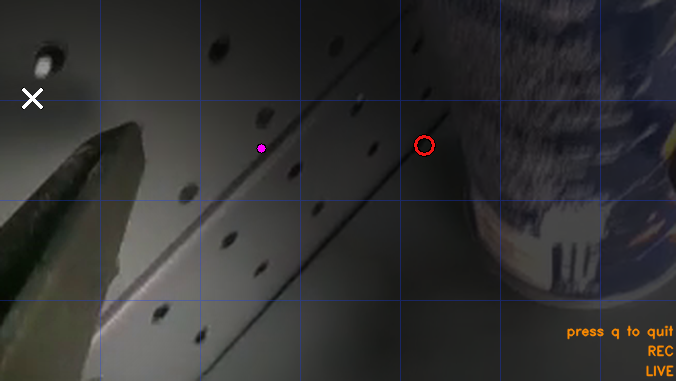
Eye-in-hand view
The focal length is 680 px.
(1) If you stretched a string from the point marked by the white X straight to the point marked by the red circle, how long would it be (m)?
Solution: 0.134
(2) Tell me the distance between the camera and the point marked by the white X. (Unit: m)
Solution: 0.116
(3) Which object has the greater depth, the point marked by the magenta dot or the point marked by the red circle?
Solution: point marked by the red circle
